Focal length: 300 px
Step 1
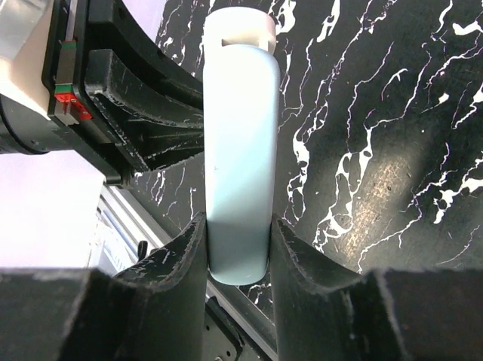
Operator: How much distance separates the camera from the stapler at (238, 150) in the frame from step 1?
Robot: Depth: 11.7 cm.
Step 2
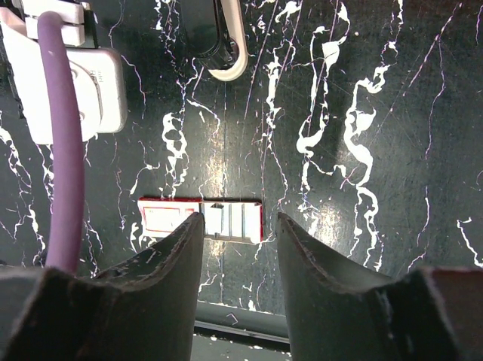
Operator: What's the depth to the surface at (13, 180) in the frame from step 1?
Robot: Depth: 47.3 cm.
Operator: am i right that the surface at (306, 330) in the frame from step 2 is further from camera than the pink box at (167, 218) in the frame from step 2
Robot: no
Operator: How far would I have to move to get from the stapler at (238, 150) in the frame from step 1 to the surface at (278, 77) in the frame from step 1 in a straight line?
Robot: About 3.1 cm.
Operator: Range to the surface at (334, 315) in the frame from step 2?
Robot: Depth: 5.3 cm.
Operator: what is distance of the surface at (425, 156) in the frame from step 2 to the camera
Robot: Looks like 23.9 cm.
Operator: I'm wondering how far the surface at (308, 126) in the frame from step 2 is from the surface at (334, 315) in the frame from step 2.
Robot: About 21.9 cm, straight-line.
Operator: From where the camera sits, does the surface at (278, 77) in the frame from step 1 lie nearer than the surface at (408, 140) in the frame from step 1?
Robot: yes
